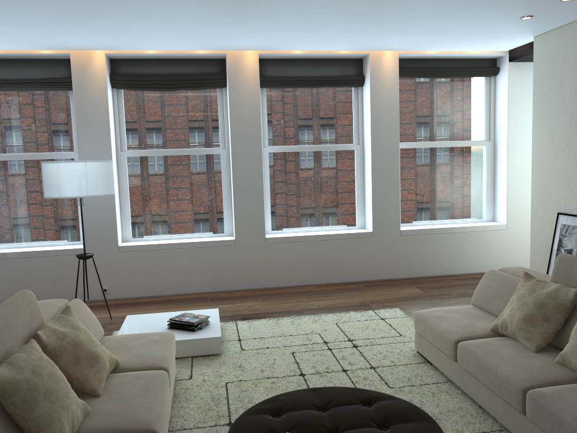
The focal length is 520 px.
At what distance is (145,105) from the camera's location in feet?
22.2

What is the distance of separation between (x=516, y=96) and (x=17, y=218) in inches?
267

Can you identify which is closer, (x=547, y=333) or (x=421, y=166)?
(x=547, y=333)

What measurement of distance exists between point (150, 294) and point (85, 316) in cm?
294

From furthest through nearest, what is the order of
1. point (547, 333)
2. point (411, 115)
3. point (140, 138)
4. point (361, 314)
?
point (411, 115) → point (140, 138) → point (361, 314) → point (547, 333)

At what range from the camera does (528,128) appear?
286 inches

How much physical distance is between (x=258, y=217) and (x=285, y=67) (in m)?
2.01

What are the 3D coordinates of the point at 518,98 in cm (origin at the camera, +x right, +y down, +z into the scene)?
(316, -162, 719)

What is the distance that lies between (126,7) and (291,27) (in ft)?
5.39

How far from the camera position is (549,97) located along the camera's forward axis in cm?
588

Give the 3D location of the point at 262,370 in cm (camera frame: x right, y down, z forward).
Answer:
(-20, 120, 411)

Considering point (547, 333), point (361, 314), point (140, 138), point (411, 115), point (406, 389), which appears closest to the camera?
point (547, 333)

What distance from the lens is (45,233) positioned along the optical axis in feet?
22.0

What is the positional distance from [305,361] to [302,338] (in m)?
0.55

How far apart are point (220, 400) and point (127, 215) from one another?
3.82 meters

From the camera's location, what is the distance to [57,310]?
361cm

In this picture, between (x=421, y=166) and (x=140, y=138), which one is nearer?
(x=140, y=138)

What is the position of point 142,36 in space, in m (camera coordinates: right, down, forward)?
(-1.53, -1.88, 5.53)

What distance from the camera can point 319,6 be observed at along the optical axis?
15.2 ft

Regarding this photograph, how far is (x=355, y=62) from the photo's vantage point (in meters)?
7.08

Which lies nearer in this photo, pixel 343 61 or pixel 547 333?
pixel 547 333

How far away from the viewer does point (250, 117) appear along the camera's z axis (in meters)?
6.64

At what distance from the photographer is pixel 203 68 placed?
677 cm
